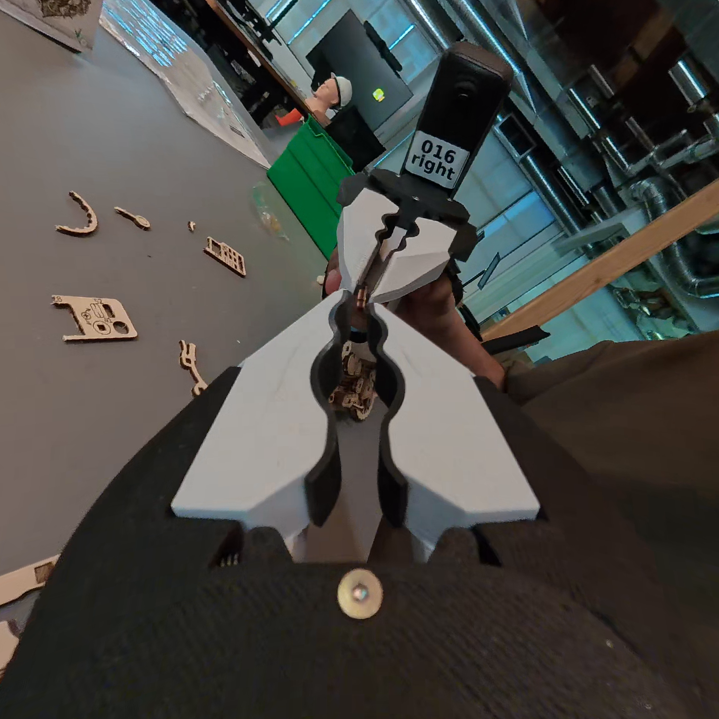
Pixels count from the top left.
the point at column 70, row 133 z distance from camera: 228 mm
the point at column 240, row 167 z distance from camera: 464 mm
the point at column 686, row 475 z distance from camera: 210 mm
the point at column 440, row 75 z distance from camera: 212 mm
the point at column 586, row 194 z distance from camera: 4591 mm
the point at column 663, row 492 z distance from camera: 208 mm
